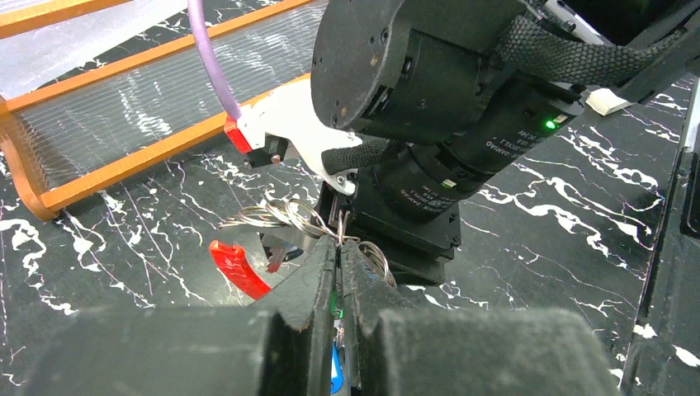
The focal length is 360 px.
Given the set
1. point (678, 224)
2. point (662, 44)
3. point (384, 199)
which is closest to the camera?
point (662, 44)

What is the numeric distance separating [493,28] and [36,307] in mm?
391

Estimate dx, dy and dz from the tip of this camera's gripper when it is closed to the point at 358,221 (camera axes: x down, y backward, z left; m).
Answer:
(-0.006, -0.059, -0.011)

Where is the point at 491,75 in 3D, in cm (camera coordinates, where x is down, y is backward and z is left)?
(-4.8, -13.4, -5.6)

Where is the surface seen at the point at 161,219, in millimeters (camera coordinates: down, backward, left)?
(18, -352, 180)

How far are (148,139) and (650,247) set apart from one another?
21.35 inches

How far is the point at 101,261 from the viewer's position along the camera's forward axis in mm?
326

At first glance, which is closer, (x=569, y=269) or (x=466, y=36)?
(x=466, y=36)

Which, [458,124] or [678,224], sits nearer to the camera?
[458,124]

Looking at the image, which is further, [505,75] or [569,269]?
[569,269]

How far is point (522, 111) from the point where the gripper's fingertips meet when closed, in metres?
0.096

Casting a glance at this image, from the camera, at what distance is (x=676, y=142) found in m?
0.426

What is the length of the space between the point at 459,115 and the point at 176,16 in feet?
1.906

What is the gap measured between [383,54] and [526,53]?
52mm

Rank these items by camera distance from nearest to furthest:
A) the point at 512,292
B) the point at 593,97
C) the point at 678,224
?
1. the point at 512,292
2. the point at 678,224
3. the point at 593,97

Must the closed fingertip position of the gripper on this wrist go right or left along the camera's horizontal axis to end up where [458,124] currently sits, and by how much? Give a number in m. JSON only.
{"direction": "right", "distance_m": 0.048}

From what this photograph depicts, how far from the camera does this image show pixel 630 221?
362mm

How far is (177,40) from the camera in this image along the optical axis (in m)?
0.492

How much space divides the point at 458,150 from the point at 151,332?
0.539ft

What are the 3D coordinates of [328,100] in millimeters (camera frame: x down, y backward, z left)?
(-40, -140, 6)

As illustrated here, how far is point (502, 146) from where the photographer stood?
0.543ft

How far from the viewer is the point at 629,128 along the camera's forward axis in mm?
438

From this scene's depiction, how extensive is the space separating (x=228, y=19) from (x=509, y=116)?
0.537 metres

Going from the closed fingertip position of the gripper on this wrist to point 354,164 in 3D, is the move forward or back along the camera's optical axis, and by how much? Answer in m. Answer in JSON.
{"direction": "forward", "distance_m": 0.049}

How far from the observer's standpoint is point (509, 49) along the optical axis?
123 millimetres

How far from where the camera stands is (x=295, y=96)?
204 millimetres

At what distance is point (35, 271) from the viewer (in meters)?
0.320
